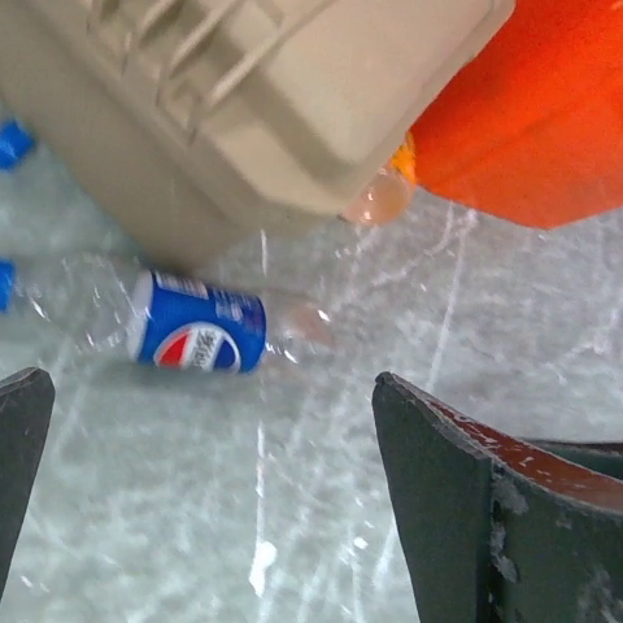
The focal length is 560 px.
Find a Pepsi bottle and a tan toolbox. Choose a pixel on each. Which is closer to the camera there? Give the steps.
Pepsi bottle: at (148, 317), depth ≈ 32.8 cm
Tan toolbox: at (225, 110), depth ≈ 22.3 cm
Comparison: 22.3 < 32.8
Closer to the camera: tan toolbox
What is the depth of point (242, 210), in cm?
24.5
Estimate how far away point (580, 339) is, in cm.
58.3
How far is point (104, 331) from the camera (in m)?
0.343
